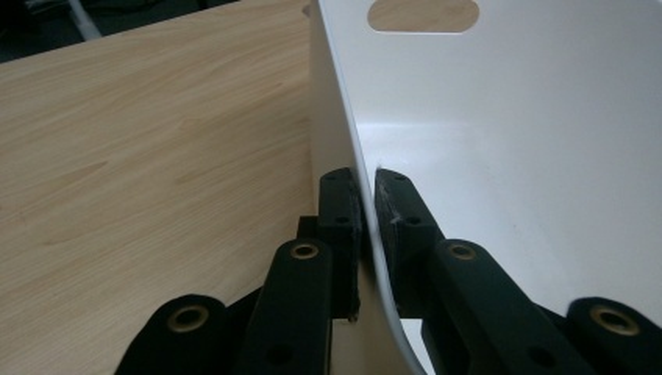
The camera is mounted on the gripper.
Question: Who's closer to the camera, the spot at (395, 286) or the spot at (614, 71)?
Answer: spot at (395, 286)

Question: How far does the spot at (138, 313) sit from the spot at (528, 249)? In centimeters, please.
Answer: 26.4

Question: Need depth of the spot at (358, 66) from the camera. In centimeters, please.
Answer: 27.1

